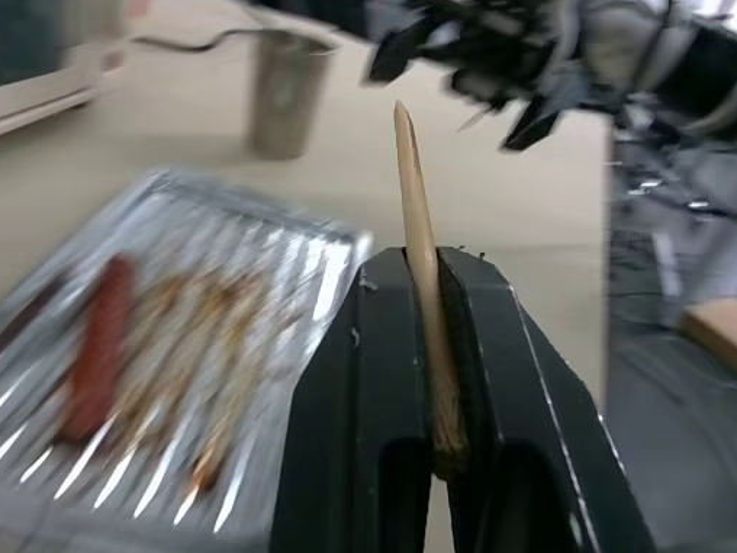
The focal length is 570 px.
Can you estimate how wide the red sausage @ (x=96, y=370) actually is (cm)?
Around 1.4 cm across.
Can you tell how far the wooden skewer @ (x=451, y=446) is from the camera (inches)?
2.5 in.
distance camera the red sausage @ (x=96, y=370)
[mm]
The depth is 206 mm.
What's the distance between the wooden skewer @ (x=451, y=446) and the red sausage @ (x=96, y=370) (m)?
Roughly 0.182 m in a straight line.
